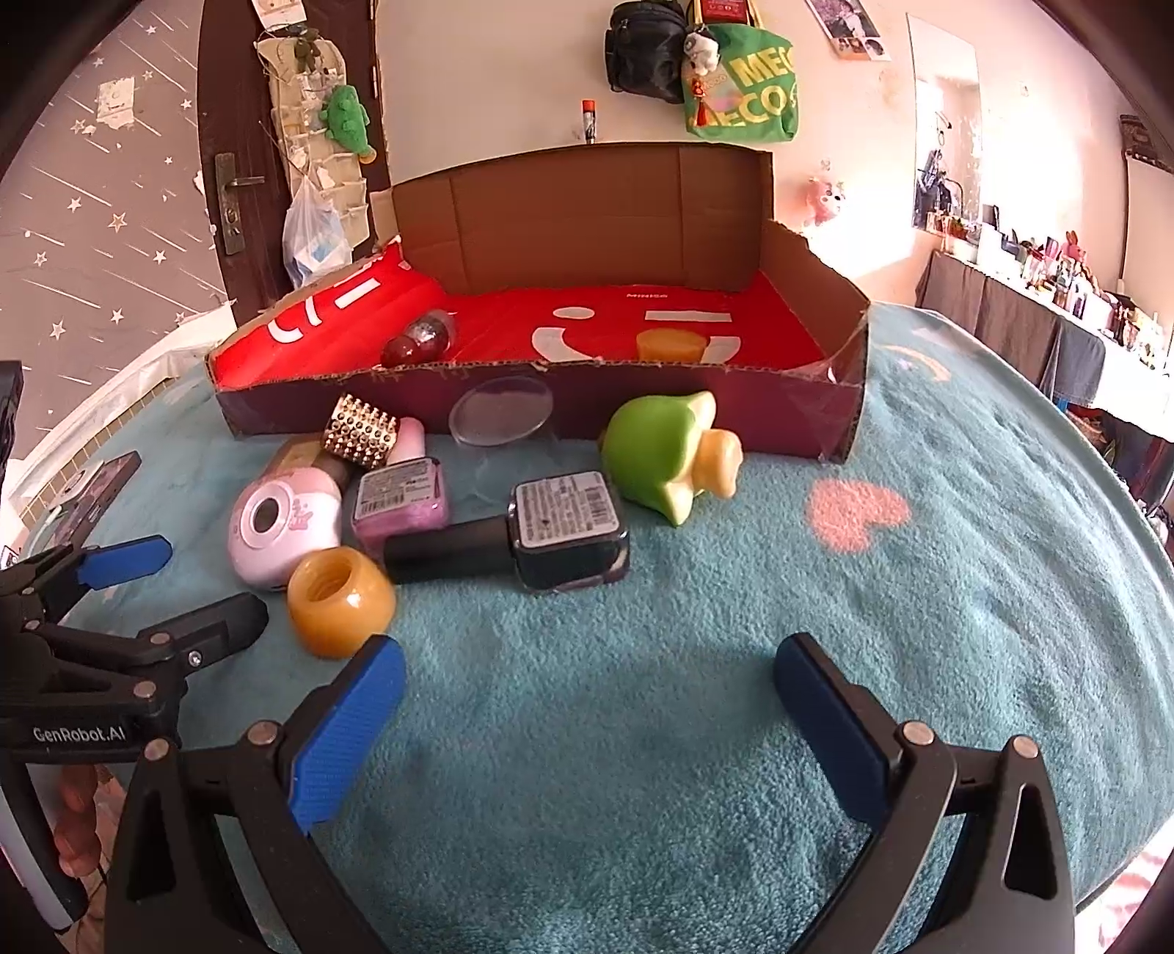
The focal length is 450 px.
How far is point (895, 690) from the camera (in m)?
0.096
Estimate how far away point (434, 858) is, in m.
0.075
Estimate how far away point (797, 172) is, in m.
0.969
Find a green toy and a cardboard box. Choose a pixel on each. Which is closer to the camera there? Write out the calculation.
Green toy: pixel (666, 455), depth ≈ 14.1 cm
Cardboard box: pixel (556, 256), depth ≈ 36.8 cm
Compare the depths: 14.1 < 36.8
Closer to the camera: green toy
